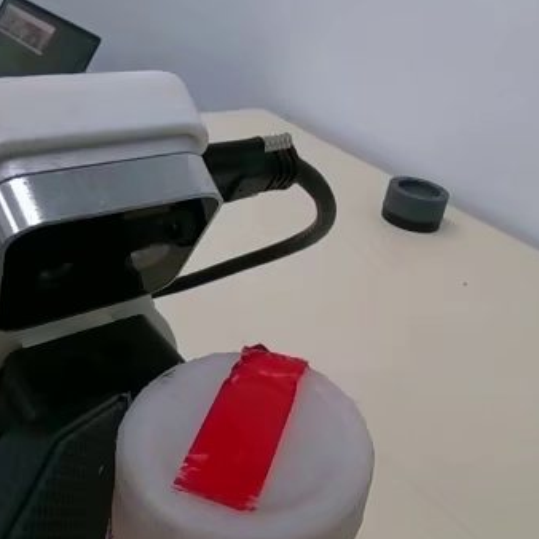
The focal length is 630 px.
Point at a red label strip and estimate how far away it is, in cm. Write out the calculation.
Pixel: (228, 463)
Opposite edges: (209, 413), (279, 439)
Size in the image = sqrt((279 - 209)**2 + (439 - 413)**2) = 75 px
True size ~ 1.2 cm
Distance = focal length * true size / size in the image = 630 * 1.2 / 75 = 10.1 cm
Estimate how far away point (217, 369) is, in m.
0.112
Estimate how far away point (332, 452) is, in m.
0.101
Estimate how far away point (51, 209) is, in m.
0.101
